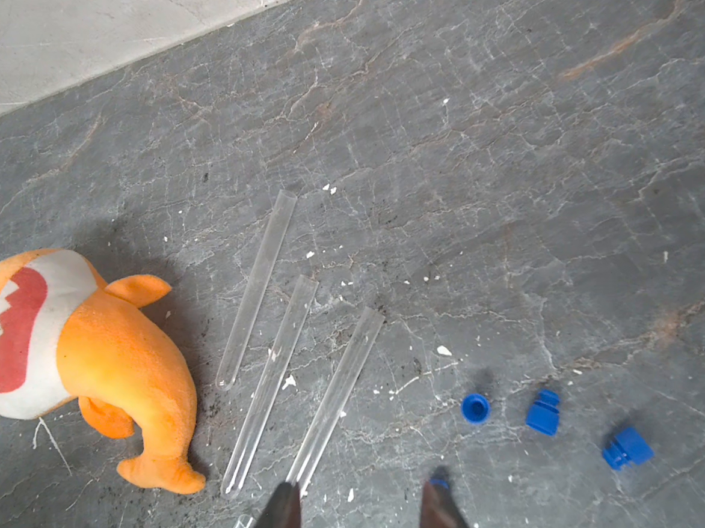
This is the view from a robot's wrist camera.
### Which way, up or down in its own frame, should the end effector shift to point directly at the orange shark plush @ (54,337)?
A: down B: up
A

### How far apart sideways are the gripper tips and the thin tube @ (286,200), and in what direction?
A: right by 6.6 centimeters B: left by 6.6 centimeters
B

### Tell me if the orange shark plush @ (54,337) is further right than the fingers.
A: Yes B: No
B

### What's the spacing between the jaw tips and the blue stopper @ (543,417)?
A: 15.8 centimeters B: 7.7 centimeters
A

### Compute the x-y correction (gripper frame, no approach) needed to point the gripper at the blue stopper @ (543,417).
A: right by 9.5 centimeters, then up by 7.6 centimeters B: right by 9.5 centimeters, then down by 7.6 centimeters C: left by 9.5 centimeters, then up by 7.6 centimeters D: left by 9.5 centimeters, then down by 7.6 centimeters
B

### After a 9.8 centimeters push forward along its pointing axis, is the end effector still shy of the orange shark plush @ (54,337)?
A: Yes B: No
A

